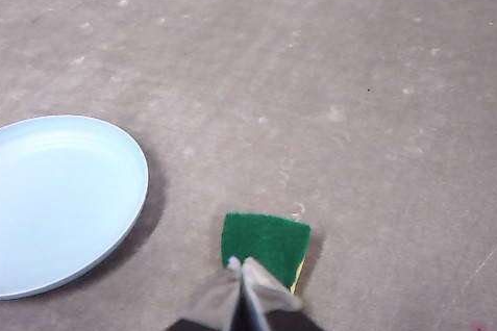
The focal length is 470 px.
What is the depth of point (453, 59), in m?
0.531
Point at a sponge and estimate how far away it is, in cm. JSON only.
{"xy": [265, 239], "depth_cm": 34.4}
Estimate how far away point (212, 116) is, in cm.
49.2
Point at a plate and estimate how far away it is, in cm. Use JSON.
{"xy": [29, 202], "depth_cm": 41.9}
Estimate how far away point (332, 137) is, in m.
0.460
